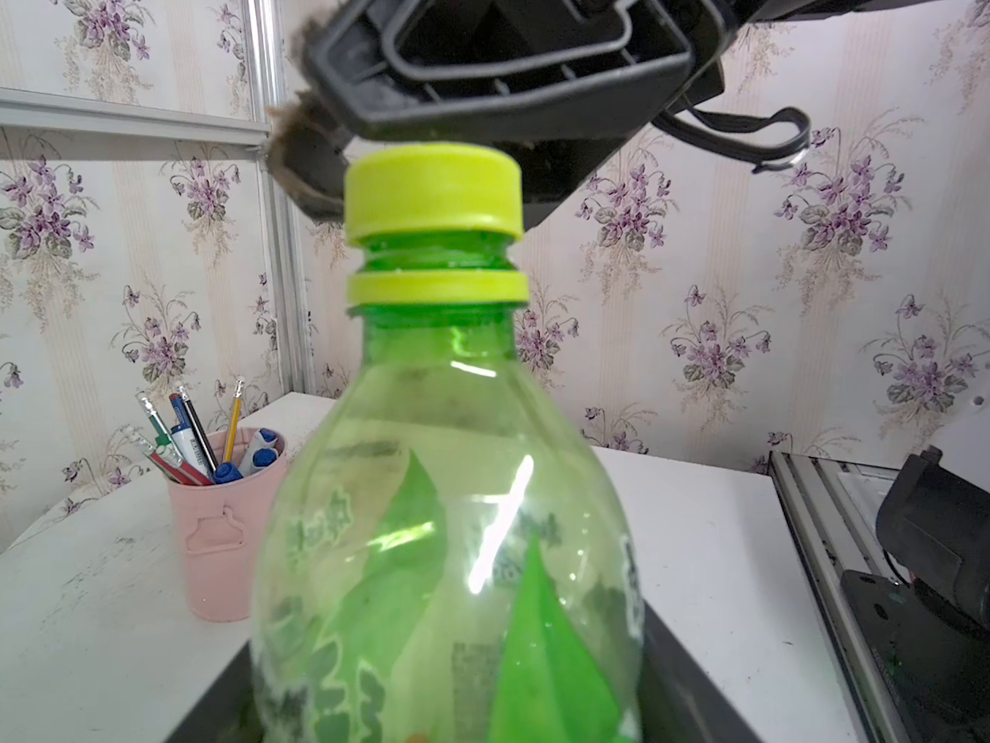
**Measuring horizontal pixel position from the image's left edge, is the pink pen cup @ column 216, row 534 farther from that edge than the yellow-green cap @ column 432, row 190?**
no

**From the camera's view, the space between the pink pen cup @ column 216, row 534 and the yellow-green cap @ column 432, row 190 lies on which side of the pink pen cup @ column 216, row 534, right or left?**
right

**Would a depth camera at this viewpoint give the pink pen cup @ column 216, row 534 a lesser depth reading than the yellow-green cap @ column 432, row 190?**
no

